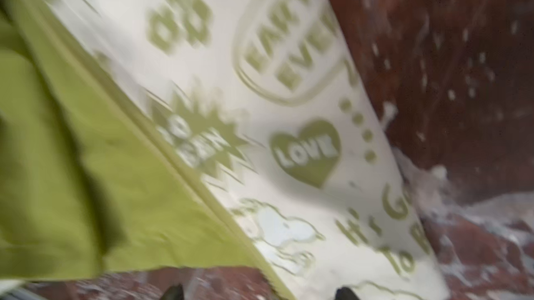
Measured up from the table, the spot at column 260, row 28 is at 1.6 cm.
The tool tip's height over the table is 5.0 cm.
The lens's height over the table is 11.2 cm.
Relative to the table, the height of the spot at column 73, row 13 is 1.5 cm.
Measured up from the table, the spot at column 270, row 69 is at 1.6 cm.
